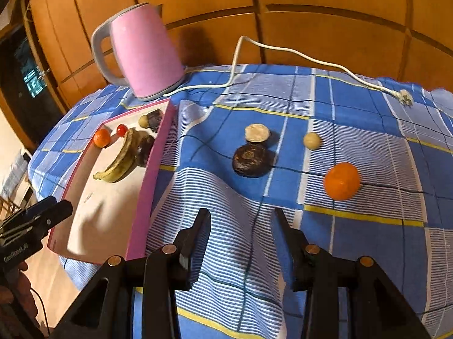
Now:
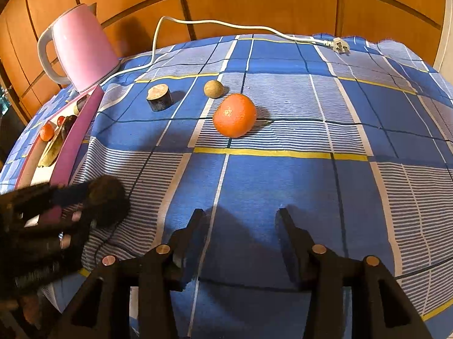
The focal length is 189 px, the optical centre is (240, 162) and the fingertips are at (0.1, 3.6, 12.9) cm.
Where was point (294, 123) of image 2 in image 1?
[378, 189]
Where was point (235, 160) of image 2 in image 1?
[339, 223]
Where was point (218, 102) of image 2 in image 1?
[316, 155]
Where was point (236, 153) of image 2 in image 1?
[340, 215]
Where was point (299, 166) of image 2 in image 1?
[382, 230]
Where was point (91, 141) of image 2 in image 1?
[180, 171]
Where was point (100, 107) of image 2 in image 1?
[182, 129]
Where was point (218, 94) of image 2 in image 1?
[316, 147]
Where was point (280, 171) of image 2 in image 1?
[370, 234]
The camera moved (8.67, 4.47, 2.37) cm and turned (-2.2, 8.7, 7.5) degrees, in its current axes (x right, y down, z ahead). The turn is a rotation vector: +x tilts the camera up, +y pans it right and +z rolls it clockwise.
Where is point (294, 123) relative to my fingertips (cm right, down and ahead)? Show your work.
Match in image 1: (378, 189)
Lens distortion: too large to triangulate
Depth ≈ 18.2 cm
Right of the camera ≈ 5.5 cm
Down from the camera ≈ -3.9 cm
Offset = (right, down, depth) - fingertips = (5.5, -3.9, 18.2) - (0.1, 3.6, 12.9) = (5.4, -7.5, 5.3) cm
Would closing now pinch that exact spot? no
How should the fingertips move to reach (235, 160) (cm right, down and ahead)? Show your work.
Match in image 1: (339, 223)
Lens distortion: too large to triangulate
Depth ≈ 16.0 cm
Right of the camera = (x - centre x) * depth / focal length = (235 - 240) * 16.0 / 189 = -0.4 cm
Down from the camera = (y - centre y) * depth / focal length = (160 - 162) * 16.0 / 189 = -0.2 cm
Offset = (right, down, depth) - fingertips = (-0.4, -0.2, 16.0) - (0.1, 3.6, 12.9) = (-0.5, -3.8, 3.1) cm
Would closing now pinch that exact spot? no
